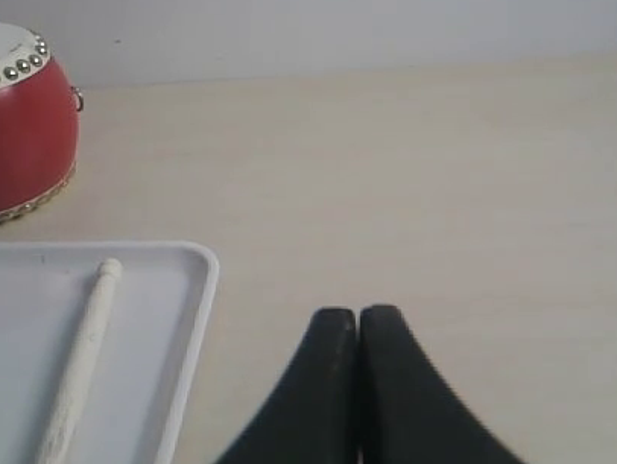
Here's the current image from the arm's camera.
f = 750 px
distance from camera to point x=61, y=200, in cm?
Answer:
53 cm
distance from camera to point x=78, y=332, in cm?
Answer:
41 cm
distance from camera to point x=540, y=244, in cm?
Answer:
45 cm
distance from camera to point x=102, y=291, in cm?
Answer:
44 cm
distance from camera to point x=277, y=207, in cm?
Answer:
50 cm
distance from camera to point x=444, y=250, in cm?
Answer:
46 cm
